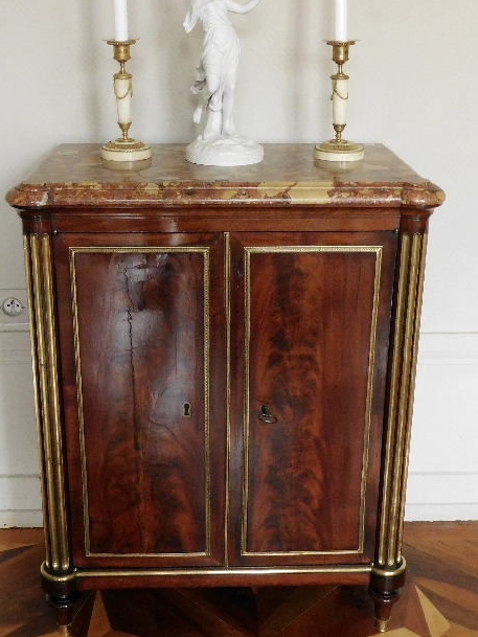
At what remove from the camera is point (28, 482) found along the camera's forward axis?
6.89ft

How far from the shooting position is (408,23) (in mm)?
1811

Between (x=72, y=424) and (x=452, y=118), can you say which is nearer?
(x=72, y=424)

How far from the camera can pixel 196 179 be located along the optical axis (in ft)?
4.75

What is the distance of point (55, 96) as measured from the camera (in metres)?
1.83

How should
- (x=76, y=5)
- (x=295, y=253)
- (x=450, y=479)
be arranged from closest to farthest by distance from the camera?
1. (x=295, y=253)
2. (x=76, y=5)
3. (x=450, y=479)

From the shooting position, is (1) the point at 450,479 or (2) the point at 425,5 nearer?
(2) the point at 425,5

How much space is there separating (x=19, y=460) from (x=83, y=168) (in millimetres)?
923

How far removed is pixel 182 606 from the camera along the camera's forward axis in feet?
6.05

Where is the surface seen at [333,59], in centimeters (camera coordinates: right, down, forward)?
(19, -53, 157)

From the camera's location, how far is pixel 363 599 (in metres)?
1.87

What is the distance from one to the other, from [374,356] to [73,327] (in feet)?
1.99

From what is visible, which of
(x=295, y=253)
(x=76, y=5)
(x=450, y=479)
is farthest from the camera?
(x=450, y=479)

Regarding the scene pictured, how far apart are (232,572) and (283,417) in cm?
39

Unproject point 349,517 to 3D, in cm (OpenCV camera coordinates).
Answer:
(24, 43, 167)

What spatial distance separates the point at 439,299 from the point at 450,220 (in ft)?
0.69

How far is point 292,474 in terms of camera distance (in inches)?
64.3

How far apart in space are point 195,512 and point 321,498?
27 centimetres

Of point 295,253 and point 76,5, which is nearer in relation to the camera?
point 295,253

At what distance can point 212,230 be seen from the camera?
145 cm

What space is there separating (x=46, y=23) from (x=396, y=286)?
102 centimetres

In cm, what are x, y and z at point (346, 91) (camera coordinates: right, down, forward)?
(23, -48, 162)

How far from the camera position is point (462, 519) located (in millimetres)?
2184
